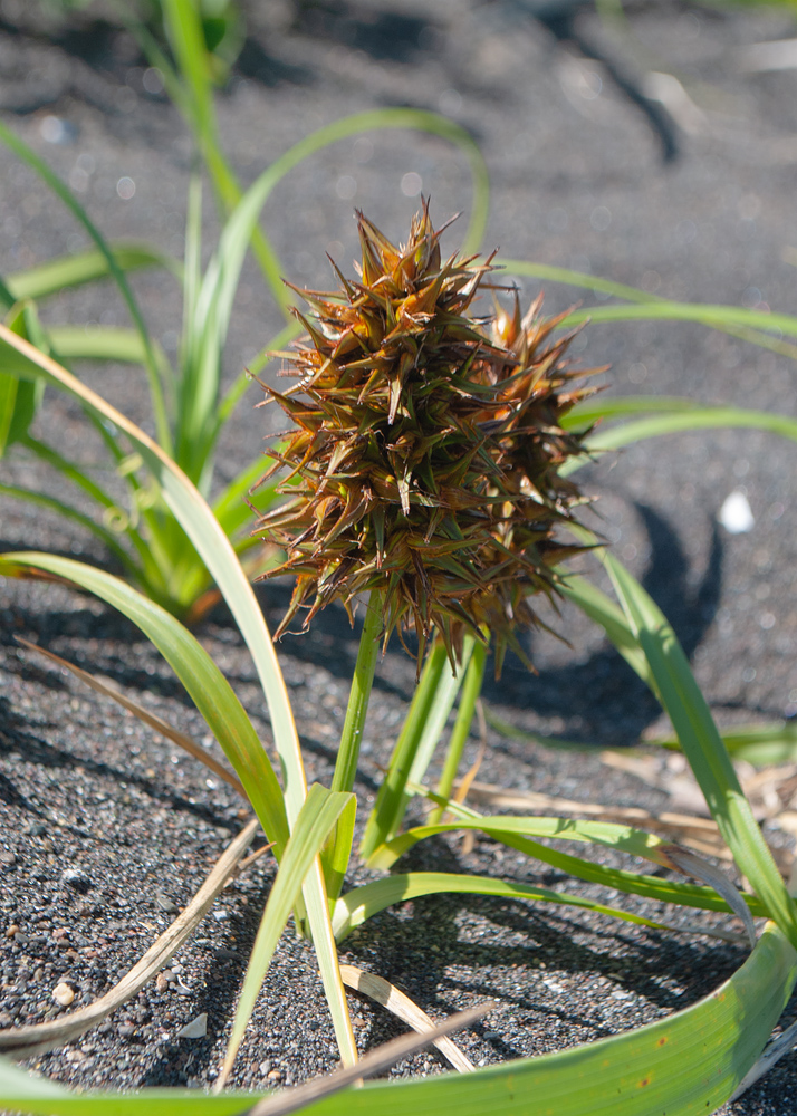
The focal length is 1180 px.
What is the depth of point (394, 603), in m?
0.137
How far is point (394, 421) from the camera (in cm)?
13.0
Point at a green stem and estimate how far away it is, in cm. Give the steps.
Location: (404, 753)
Endpoints: (366, 858), (442, 642)
Size in the image = sqrt((442 - 366)**2 + (858 - 642)**2) = 229 px
Real size ~ 3.2 cm
Depth = focal length * real size / size in the image = 1180 * 3.2 / 229 = 16.5 cm
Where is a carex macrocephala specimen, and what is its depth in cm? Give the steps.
Location: (423, 446)
Endpoints: (423, 205), (453, 657)
Size in the image = sqrt((453 - 423)**2 + (657 - 205)**2) = 453 px
Real size ~ 5.1 cm
Depth = focal length * real size / size in the image = 1180 * 5.1 / 453 = 13.3 cm
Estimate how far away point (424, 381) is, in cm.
12.9
